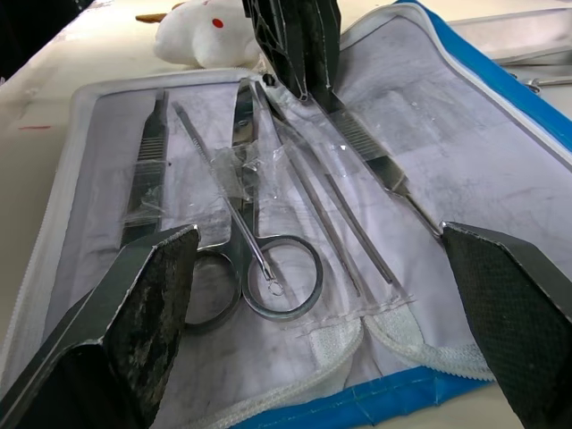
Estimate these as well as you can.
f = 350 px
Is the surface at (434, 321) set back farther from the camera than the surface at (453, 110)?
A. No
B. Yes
A. No
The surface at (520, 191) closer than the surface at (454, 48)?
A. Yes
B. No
A. Yes
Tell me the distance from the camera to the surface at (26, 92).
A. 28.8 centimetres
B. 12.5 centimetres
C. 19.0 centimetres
C. 19.0 centimetres
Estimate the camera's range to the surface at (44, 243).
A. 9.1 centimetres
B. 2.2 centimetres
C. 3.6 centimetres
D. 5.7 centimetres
A. 9.1 centimetres
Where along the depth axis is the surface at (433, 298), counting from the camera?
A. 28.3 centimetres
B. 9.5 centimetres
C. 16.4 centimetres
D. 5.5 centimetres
B. 9.5 centimetres
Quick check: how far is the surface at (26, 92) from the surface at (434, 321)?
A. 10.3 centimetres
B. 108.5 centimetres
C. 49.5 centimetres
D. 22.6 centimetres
D. 22.6 centimetres
